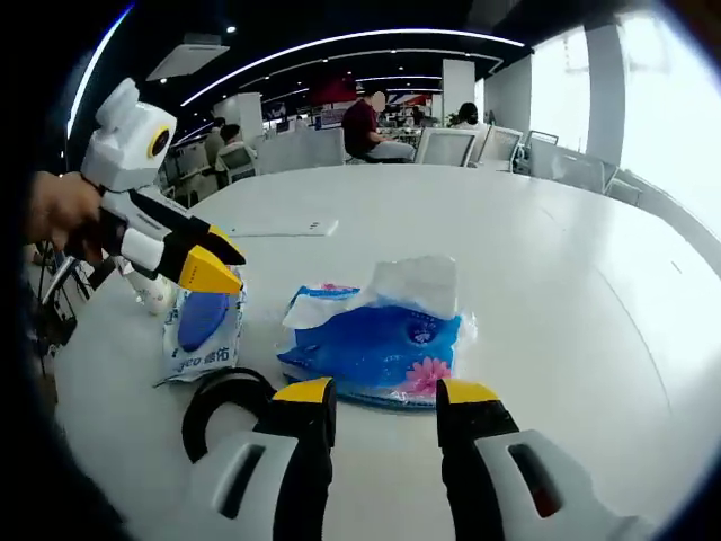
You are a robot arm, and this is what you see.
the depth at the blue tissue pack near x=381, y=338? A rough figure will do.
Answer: 178 mm.
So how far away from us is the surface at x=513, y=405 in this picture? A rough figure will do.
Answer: 150 mm.
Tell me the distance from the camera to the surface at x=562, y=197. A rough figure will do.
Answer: 608 mm.
